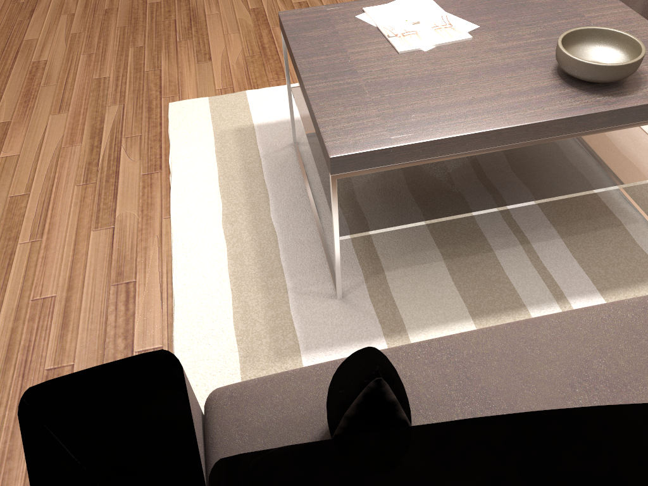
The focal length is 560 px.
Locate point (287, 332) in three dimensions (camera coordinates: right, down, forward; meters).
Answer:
(-0.11, 0.27, 1.67)

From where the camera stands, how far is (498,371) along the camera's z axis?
927mm

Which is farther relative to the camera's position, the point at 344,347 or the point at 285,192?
the point at 285,192

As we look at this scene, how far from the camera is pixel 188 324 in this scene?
1712mm

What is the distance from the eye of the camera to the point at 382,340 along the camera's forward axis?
5.38 ft

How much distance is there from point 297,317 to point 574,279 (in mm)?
875

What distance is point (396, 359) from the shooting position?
968mm

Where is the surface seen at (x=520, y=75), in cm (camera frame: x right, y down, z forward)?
(55, -47, 157)

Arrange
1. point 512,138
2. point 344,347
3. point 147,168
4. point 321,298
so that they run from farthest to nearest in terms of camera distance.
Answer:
point 147,168 > point 321,298 > point 344,347 > point 512,138

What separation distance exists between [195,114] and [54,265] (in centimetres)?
95

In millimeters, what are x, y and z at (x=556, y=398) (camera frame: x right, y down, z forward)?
(365, 244, 881)

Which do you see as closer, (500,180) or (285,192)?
(500,180)

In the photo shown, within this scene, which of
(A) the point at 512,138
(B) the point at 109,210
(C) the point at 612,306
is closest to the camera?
(C) the point at 612,306

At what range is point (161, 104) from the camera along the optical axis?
262 centimetres

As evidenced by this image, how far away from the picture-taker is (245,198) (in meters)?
2.11

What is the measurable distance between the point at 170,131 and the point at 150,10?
1.34 m

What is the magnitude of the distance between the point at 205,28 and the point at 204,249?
1.74 meters

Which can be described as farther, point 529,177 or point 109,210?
point 109,210

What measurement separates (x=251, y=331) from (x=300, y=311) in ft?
0.54

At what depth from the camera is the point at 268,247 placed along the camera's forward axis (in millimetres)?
1924

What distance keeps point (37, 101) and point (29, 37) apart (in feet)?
2.50

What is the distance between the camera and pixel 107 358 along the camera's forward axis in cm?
165

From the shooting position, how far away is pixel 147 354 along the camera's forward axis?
0.87m
